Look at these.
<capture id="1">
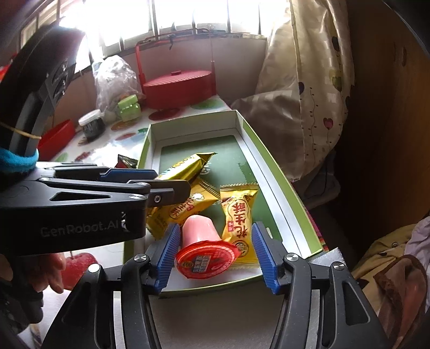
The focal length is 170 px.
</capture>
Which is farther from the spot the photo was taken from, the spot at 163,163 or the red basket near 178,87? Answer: red basket near 178,87
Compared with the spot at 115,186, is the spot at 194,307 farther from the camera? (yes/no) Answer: yes
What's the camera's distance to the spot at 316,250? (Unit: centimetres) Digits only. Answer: 10.1
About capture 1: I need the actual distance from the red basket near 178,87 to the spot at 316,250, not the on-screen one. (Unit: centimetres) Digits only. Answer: 42.9
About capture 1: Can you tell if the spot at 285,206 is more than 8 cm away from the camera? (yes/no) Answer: yes
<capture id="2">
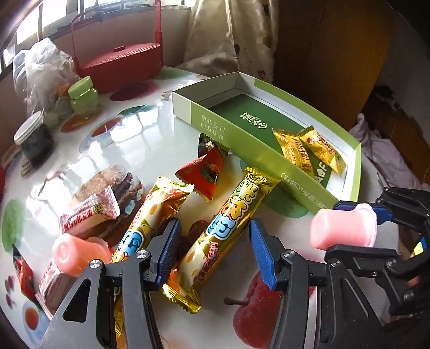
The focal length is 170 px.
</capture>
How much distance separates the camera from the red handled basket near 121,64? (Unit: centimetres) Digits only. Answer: 23.2
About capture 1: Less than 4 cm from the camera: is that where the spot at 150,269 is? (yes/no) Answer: no
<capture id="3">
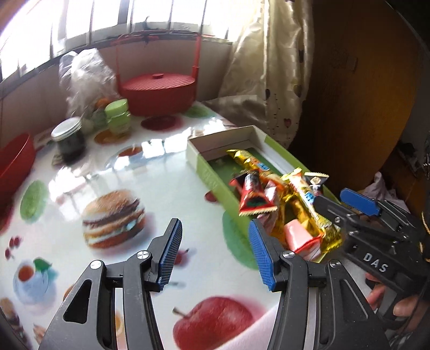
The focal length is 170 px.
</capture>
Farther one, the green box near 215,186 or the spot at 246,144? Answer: spot at 246,144
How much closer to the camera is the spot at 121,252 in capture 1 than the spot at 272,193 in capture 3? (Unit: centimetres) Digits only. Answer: 4.3
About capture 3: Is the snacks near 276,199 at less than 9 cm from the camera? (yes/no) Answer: no
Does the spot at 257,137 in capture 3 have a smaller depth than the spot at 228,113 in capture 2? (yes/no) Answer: no
